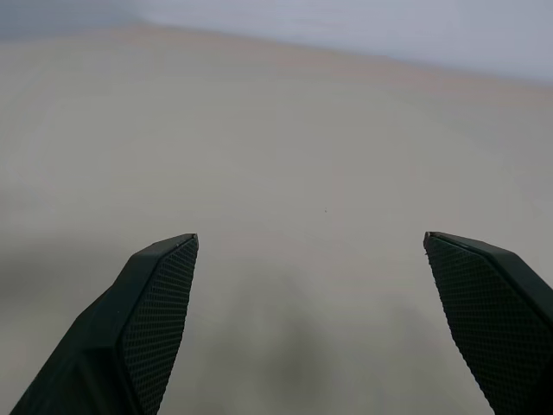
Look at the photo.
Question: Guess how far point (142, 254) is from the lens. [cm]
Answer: 7.9 cm

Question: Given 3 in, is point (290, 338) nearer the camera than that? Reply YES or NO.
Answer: NO

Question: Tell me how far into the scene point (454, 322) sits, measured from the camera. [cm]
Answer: 8.6 cm

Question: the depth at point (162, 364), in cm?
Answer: 7.5 cm

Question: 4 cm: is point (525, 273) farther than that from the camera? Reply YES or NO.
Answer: YES

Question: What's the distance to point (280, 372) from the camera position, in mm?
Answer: 125 mm

